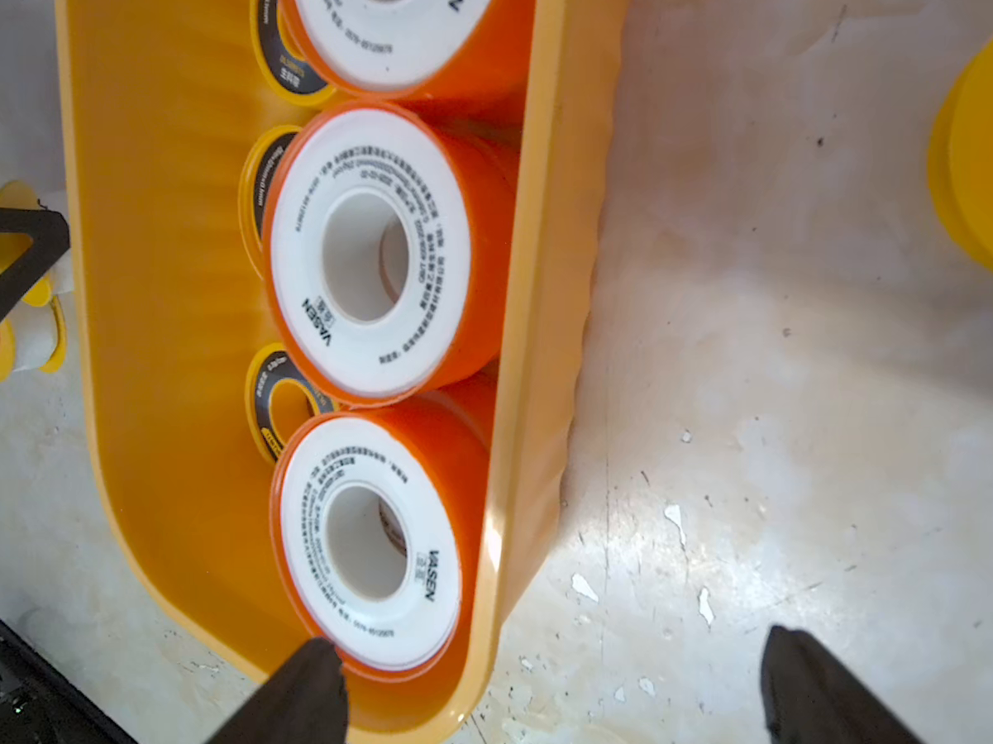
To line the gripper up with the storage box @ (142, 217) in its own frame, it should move 14.3 cm left and 4.2 cm up.
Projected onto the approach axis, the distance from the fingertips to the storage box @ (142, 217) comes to 12.5 cm.
